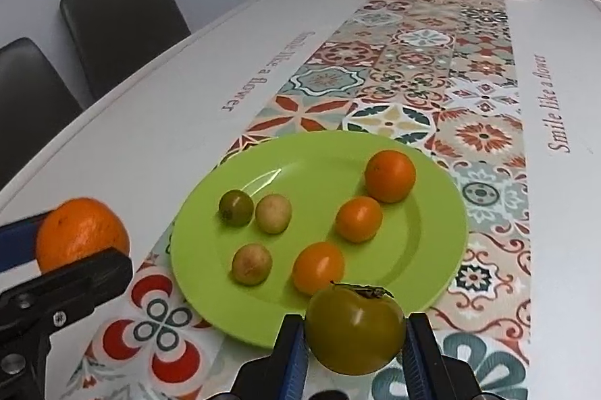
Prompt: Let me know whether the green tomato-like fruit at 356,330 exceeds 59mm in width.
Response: No.

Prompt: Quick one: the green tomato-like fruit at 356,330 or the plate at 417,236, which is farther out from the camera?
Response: The plate is further.

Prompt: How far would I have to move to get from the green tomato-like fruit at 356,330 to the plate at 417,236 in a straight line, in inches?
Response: Around 7.8in, point to point.

